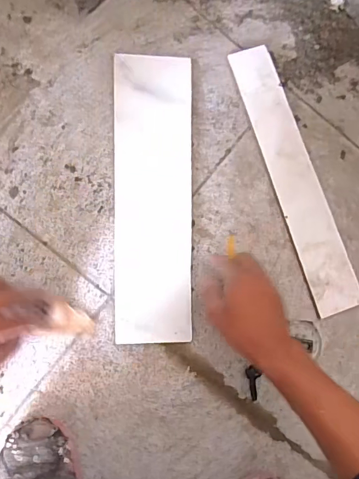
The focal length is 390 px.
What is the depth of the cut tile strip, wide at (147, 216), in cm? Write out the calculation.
Opposite edges: (153, 55), (153, 344)
Real size ≈ 39.5 cm
Size in pixels = 344 − 55 = 289 px
Distance from the camera = focal length × real size / size in pixels = 390 × 39.5 / 289 = 53.3 cm
